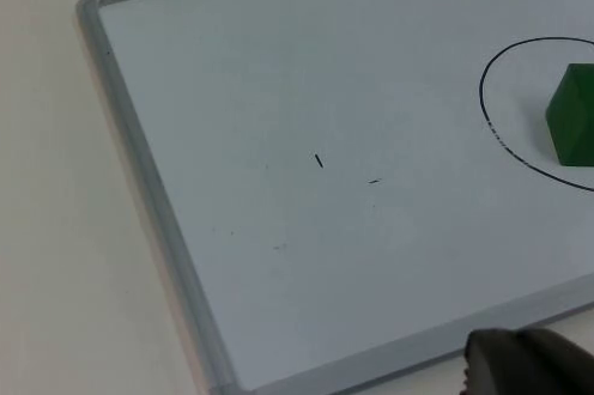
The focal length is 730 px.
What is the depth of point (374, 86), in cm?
54.4
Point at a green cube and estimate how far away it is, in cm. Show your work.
Pixel: (580, 115)
Endpoints: (574, 64), (574, 165)
Size in pixels = 165 - 64 = 101 px
Actual size ≈ 6.6 cm
Distance from the camera = focal length · actual size / size in pixels = 730 · 6.6 / 101 = 47.7 cm
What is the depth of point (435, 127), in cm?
51.7
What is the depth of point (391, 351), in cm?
40.8
